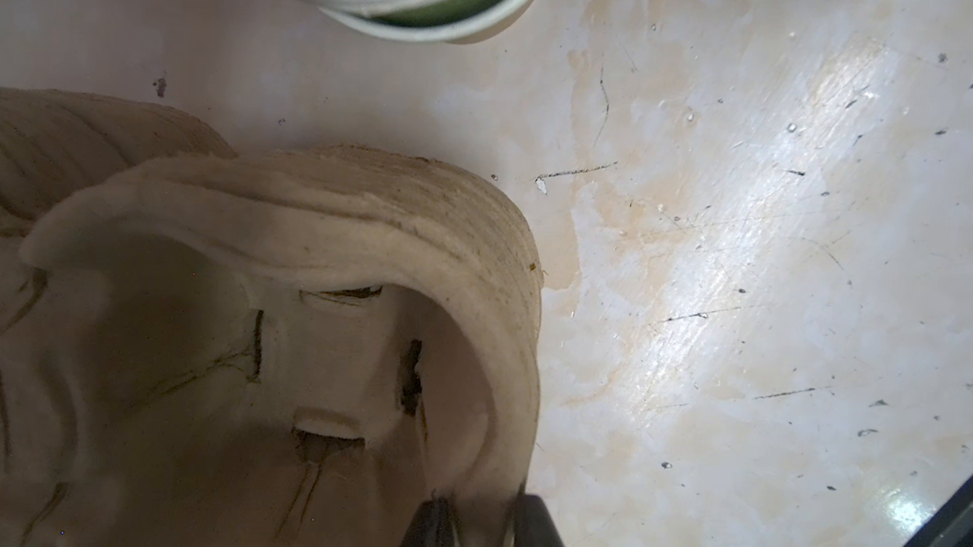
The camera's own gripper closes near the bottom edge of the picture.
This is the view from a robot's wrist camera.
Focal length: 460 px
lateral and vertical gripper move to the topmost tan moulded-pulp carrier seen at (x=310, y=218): 1.1 inches to the left, then 2.4 inches up
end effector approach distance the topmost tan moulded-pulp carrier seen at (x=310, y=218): 0.4 inches
